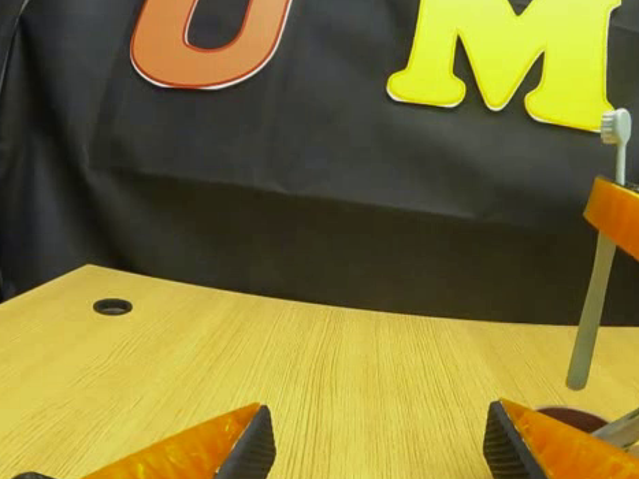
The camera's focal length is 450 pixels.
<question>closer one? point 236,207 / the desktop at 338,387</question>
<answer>desktop at 338,387</answer>
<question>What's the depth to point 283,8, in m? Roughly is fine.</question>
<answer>0.54</answer>
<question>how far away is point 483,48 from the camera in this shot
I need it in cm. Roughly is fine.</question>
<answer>50</answer>
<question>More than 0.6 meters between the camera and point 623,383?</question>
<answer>no</answer>
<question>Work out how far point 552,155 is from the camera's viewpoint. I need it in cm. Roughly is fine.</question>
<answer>51</answer>
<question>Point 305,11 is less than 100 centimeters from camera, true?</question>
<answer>yes</answer>
